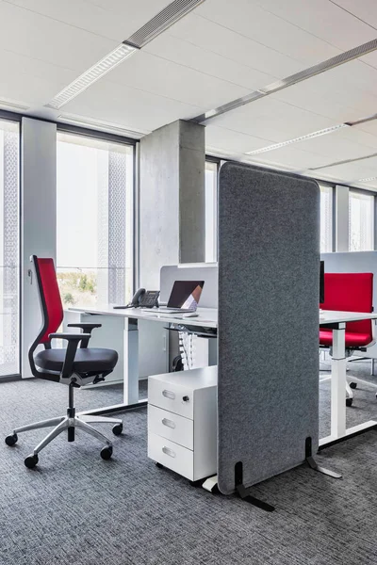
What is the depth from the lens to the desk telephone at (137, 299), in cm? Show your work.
Edge pixels: (113, 307), (158, 305)
Actual size across the view ≈ 28.7 cm
Size in the image = √((158 − 113)² + (307 − 305)²) = 45 px
Focal length ≈ 460 px
Depth = focal length × actual size ÷ size in the image = 460 × 28.7 ÷ 45 = 293.4 cm
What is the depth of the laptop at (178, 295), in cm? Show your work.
Edge pixels: (144, 310), (196, 310)
Actual size across the view ≈ 30.0 cm
Size in the image = 196 − 144 = 52 px
Depth = focal length × actual size ÷ size in the image = 460 × 30.0 ÷ 52 = 265.4 cm
